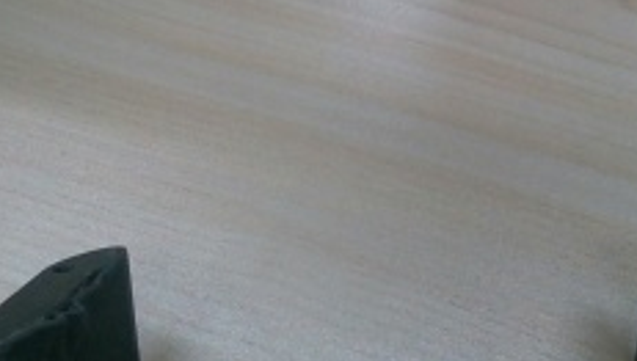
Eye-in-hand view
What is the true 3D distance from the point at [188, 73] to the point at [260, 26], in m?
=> 0.021 m
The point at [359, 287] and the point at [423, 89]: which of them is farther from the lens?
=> the point at [423, 89]
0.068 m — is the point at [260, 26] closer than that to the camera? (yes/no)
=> no
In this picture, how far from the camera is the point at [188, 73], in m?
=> 0.137 m
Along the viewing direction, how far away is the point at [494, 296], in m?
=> 0.107 m
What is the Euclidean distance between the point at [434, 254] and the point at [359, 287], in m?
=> 0.016 m
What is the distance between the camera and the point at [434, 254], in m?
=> 0.112 m
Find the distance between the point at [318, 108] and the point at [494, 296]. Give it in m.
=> 0.054 m
